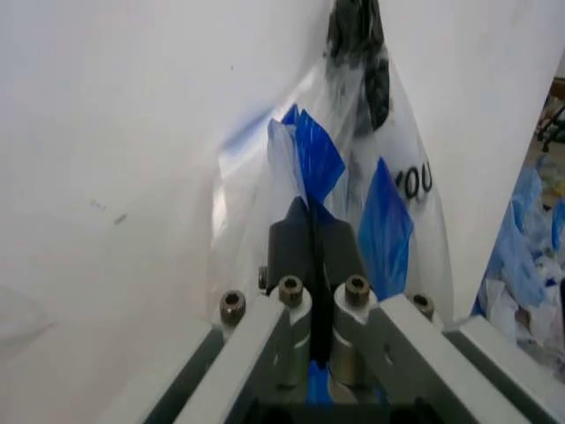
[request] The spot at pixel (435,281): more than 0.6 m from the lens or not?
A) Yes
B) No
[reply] B
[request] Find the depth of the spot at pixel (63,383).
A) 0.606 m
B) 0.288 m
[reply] B
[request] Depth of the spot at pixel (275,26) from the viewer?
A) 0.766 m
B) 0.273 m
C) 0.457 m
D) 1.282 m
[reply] B
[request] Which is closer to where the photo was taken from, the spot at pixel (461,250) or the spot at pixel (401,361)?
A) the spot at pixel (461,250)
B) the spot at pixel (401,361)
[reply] B
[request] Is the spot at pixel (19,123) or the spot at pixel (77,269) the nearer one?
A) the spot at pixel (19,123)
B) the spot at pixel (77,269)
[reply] A
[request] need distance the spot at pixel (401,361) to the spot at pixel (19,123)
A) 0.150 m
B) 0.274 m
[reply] B
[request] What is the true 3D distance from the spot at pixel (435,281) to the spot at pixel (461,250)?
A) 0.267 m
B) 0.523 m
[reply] A
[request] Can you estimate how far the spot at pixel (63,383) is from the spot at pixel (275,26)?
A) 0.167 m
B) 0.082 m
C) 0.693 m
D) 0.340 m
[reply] D
